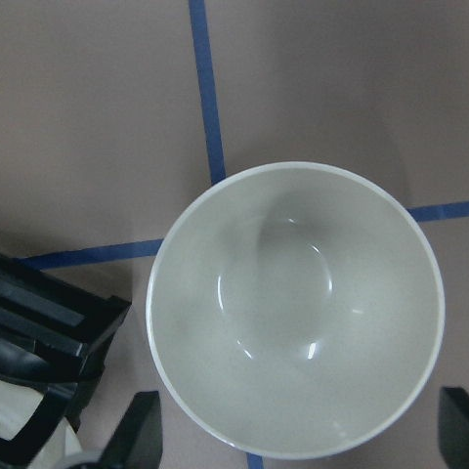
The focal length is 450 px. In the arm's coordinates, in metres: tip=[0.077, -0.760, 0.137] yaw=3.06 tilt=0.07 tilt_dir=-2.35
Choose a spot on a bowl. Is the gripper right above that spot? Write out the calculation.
Bowl: at (294, 300)
Spot straight below the gripper: (273, 312)
Gap right in the picture: about 0.014 m
Gap up in the picture: about 0.007 m
Picture right, in the arm's axes = (cos(yaw), sin(yaw)) = (cos(3.06), sin(3.06)) = (-0.997, 0.082)
Picture up, in the arm's axes = (-sin(yaw), cos(yaw)) = (-0.082, -0.997)
Move = gap right * picture right + gap up * picture up = 0.014 * (-0.997, 0.082) + 0.007 * (-0.082, -0.997) = (-0.015, -0.006) m
Target = tip + move = (0.077, -0.760) + (-0.015, -0.006) = (0.062, -0.766) m
Length of the move = sqrt((-0.015)^2 + (-0.006)^2) = 0.016 m
Lined up (within 0.02 m)? 0.016 < 0.02, so yes
